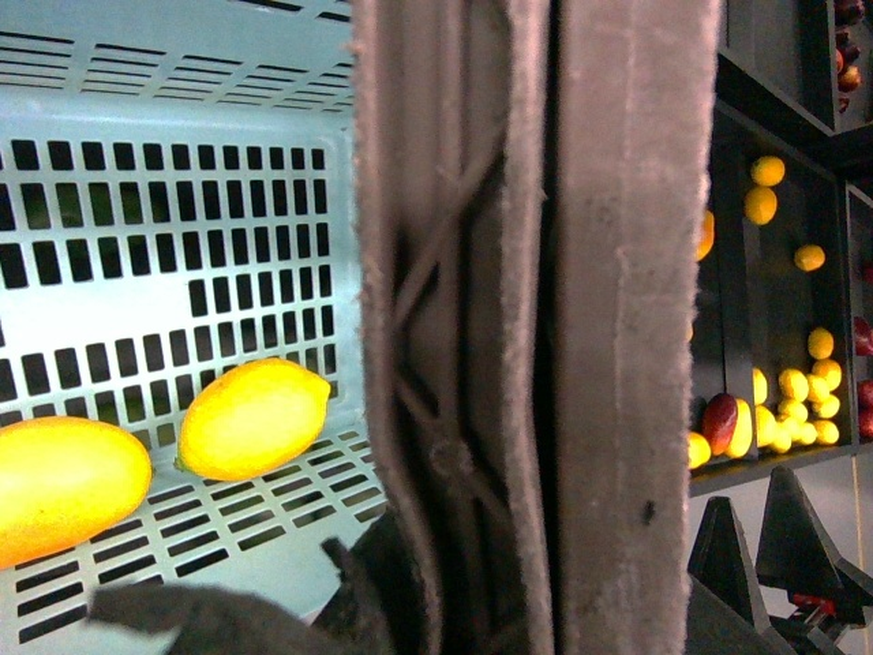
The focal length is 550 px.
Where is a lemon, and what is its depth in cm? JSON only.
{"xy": [255, 416], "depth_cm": 29.0}
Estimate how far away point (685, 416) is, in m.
0.076
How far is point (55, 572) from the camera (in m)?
0.243
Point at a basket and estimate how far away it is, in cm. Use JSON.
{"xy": [176, 205], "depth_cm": 29.2}
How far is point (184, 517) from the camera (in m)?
0.277
